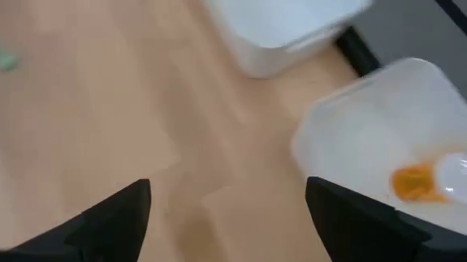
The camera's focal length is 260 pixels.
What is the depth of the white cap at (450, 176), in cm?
23.1
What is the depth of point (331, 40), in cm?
31.0
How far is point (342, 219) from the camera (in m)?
0.082
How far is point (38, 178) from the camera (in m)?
0.304
